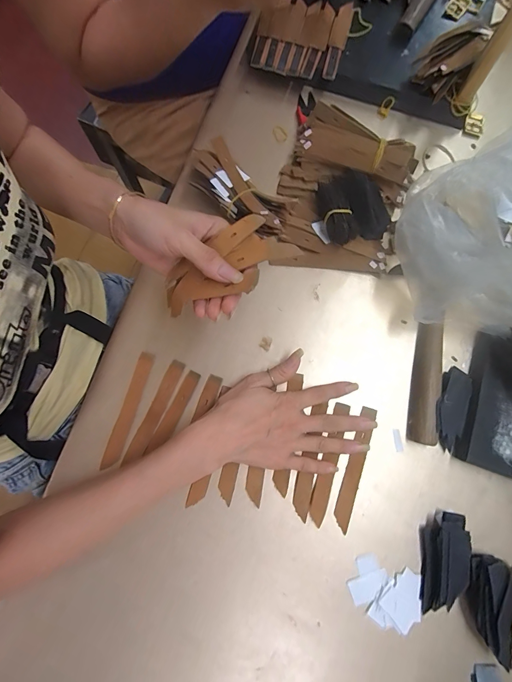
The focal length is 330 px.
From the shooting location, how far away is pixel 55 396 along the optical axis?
1.241ft

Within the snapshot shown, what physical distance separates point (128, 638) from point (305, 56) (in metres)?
0.68

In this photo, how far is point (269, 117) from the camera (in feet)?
1.42

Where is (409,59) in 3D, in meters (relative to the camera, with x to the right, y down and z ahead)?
(0.197, -0.362, 0.421)

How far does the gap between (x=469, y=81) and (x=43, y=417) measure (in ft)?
2.06

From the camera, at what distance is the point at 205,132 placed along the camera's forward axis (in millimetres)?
437

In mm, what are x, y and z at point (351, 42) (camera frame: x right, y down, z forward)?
(126, -394, 433)

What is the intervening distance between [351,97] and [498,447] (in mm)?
455

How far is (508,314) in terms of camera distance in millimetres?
332

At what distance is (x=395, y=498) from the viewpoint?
0.34 meters

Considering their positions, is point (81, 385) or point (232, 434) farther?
point (81, 385)

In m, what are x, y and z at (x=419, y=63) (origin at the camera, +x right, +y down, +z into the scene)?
(0.205, -0.347, 0.411)

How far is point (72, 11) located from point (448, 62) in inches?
17.21

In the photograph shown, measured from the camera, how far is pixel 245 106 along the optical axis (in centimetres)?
43.6

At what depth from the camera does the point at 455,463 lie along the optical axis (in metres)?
0.35

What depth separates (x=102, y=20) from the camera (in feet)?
1.21

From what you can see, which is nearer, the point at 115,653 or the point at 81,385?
the point at 115,653

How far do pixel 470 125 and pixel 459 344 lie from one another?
29.5cm

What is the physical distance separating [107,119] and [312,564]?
2.425 feet

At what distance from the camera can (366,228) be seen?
38.5 centimetres

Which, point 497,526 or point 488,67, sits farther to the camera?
point 488,67
